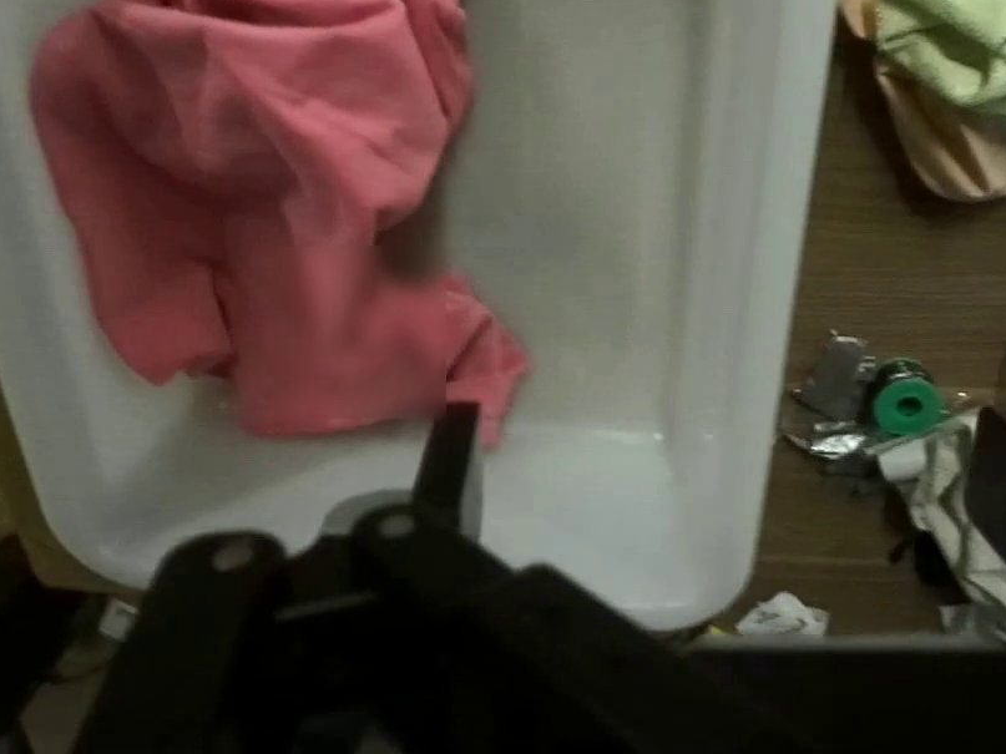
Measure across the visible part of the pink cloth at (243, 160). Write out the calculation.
Physical span ≈ 14.1 cm
Edges: (56, 187), (452, 132)
Span in pixels = sqrt((452 - 56)^2 + (187 - 132)^2) = 400 px
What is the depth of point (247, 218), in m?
0.361
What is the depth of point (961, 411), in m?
0.702
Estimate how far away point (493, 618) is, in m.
0.090
